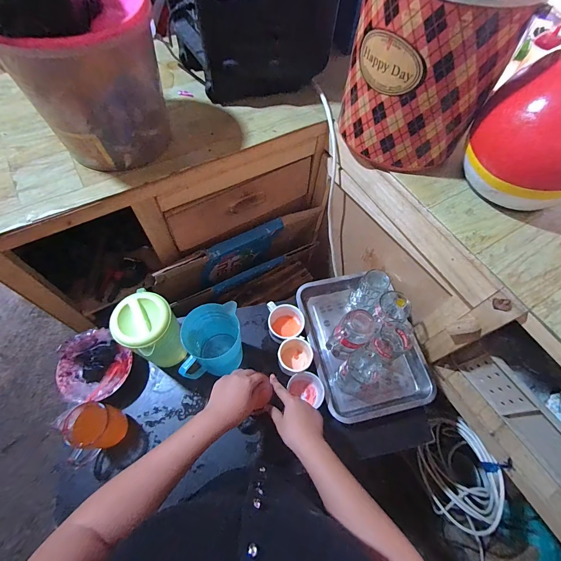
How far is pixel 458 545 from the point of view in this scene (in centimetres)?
117.7

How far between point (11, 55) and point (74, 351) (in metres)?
0.555

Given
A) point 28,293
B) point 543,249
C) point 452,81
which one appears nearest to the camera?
point 452,81

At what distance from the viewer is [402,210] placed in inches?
26.06

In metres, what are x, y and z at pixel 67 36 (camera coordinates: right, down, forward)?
(-0.303, -0.346, 0.436)

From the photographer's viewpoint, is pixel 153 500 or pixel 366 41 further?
pixel 366 41

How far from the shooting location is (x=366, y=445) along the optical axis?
68.0 cm

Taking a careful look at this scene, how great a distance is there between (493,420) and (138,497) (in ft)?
2.523

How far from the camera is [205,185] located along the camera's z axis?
697mm

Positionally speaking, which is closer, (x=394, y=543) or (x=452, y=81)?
(x=394, y=543)

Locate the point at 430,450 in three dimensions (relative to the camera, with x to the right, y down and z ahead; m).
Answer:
(0.501, 0.566, 1.027)

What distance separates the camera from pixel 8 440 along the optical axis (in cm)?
138.6

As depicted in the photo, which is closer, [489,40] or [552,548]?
[489,40]

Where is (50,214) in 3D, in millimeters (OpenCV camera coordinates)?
(-428, -123, 573)

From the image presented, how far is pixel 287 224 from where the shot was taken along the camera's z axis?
920 millimetres

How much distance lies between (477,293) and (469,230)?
120 mm

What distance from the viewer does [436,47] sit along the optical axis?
1.513ft

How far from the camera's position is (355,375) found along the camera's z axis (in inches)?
29.06

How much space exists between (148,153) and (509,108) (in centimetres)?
67.0

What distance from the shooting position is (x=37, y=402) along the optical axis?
1.430 m

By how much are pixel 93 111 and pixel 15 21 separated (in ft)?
0.465

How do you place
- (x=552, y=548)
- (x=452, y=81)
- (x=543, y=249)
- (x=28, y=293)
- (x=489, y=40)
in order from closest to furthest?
(x=489, y=40)
(x=452, y=81)
(x=543, y=249)
(x=28, y=293)
(x=552, y=548)

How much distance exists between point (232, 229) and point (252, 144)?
0.785 feet
